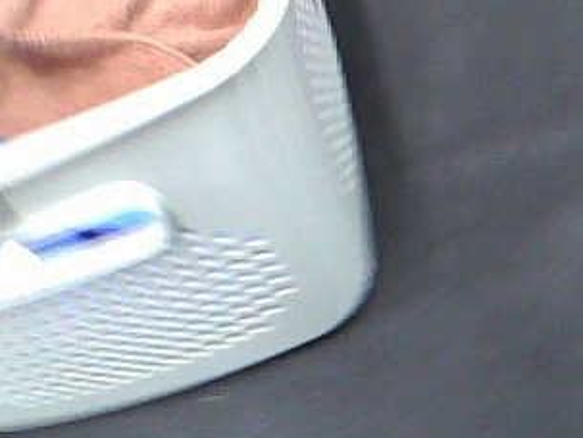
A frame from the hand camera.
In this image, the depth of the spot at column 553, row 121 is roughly 50 cm.
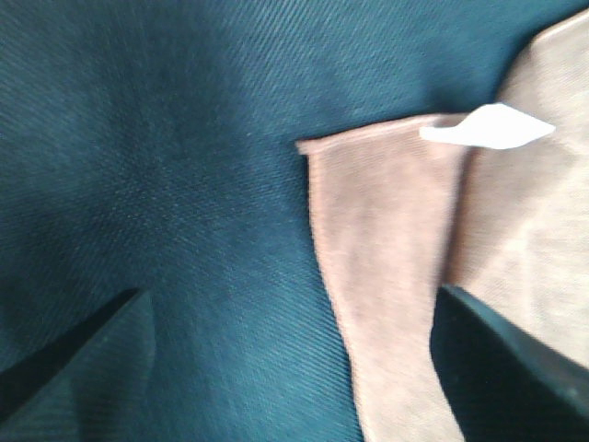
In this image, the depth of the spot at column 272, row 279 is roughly 17 cm.
